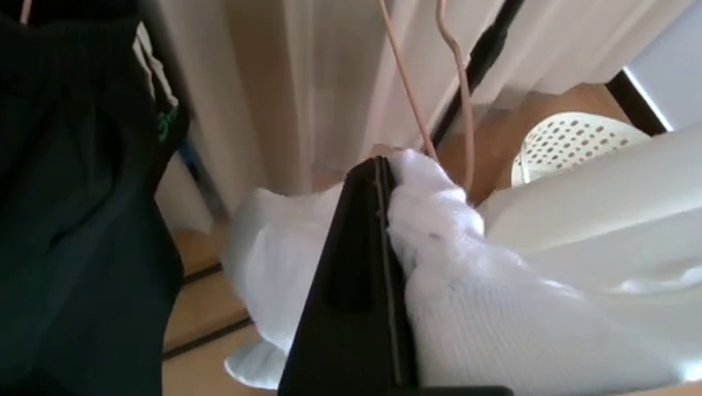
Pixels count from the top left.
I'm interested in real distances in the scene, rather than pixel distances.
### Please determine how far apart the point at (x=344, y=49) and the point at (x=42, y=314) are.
~697 mm

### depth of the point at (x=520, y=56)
~1087 mm

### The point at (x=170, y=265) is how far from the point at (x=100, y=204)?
~299 mm

